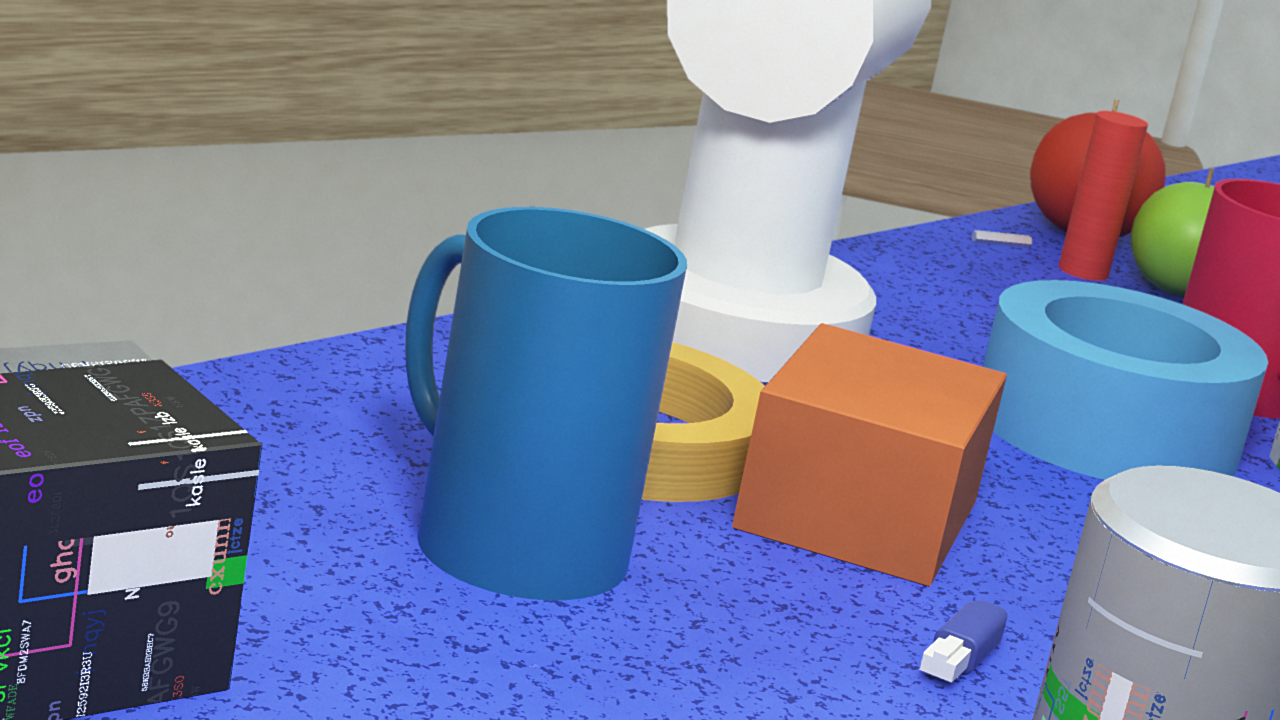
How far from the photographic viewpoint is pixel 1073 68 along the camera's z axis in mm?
4403

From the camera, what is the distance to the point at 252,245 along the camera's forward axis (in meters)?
3.314

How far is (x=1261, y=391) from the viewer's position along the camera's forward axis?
3.628ft

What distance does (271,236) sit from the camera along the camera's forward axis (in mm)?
3363

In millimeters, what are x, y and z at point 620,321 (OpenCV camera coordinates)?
(-6, -12, 777)

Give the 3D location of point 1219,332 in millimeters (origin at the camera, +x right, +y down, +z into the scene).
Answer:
(251, -12, 1057)

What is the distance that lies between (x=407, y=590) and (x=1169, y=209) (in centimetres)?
58.3

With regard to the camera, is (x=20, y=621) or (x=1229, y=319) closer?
(x=20, y=621)

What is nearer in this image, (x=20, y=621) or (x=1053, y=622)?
(x=20, y=621)

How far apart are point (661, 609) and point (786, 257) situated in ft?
0.844

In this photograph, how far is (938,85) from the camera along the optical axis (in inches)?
183.52

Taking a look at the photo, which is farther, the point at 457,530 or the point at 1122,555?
the point at 457,530

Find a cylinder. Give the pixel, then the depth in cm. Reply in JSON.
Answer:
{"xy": [1102, 195], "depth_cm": 124.9}

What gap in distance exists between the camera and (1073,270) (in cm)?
126.6

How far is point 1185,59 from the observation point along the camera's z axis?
277.9 cm

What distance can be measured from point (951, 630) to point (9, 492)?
322 millimetres

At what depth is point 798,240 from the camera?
40.69 inches

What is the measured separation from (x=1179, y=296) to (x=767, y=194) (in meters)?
0.335
